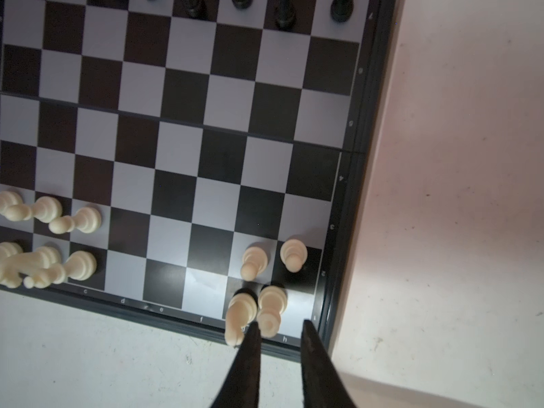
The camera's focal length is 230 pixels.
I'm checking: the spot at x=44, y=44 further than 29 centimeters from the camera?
no
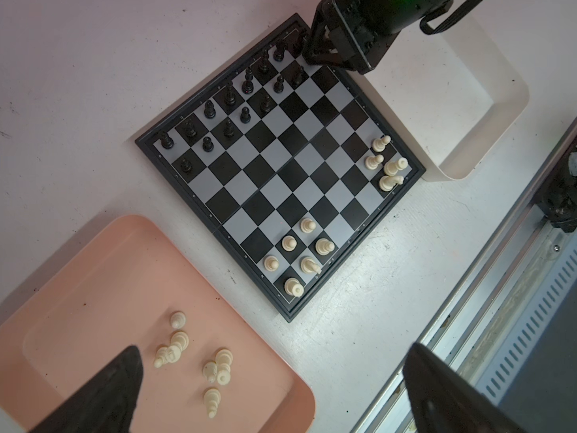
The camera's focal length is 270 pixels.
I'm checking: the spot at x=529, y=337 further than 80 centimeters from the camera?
no
